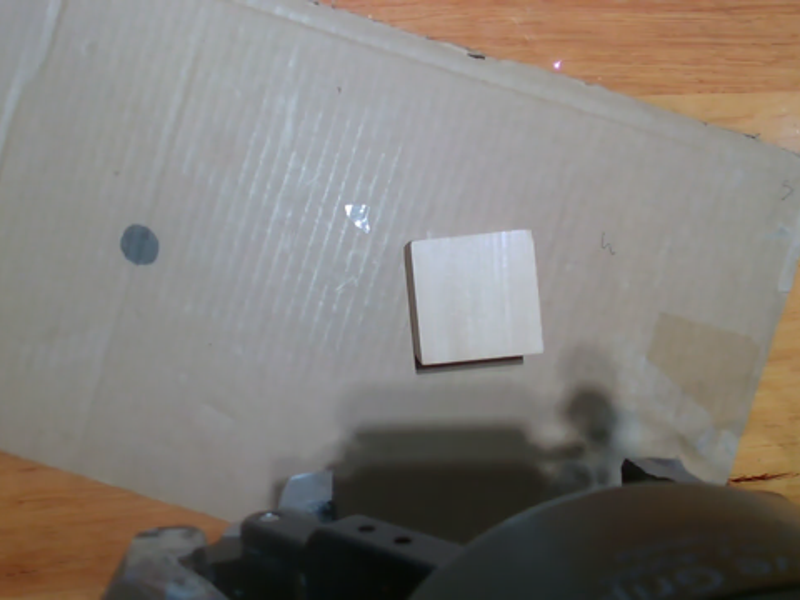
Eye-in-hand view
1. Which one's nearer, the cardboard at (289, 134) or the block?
The block, it seems.
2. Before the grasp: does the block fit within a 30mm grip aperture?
no
